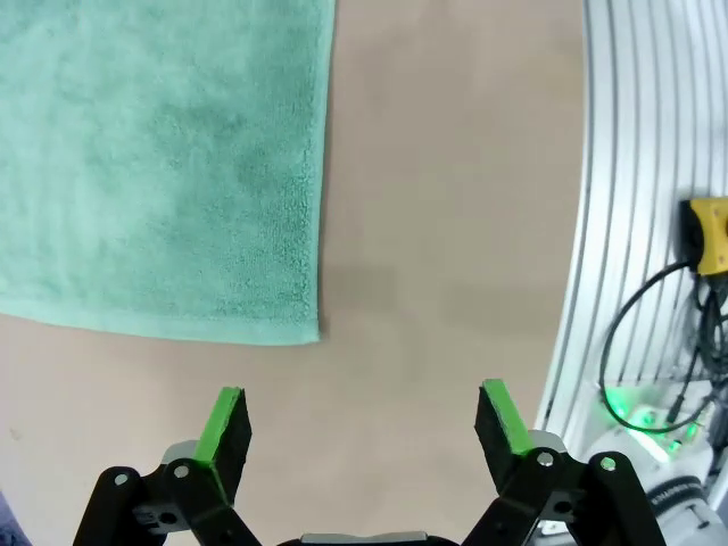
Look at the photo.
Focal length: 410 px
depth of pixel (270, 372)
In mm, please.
~270 mm
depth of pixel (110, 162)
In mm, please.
~237 mm
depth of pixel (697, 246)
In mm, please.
~341 mm
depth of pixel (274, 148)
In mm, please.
~233 mm
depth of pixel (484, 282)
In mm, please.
~249 mm
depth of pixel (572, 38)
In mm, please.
~207 mm
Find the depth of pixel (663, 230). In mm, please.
~368 mm
